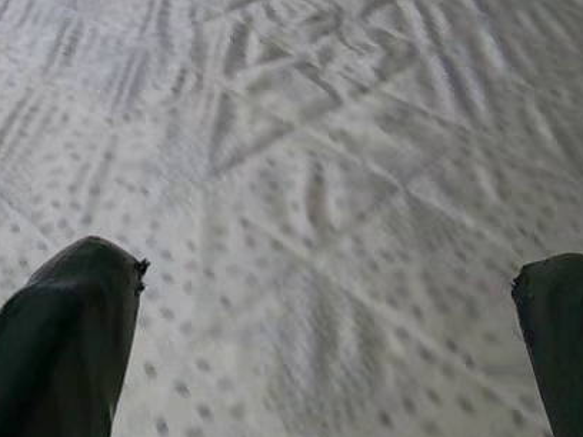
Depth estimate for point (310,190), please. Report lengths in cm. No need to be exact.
39
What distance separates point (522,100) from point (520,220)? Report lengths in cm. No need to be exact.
15
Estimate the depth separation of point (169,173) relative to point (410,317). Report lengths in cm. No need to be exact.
8
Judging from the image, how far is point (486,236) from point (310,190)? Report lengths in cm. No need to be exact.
11
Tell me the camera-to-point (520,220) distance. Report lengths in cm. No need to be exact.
38
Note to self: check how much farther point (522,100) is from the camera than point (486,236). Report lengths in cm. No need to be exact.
12
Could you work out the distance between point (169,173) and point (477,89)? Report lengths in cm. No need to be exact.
27
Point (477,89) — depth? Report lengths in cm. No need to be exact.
49
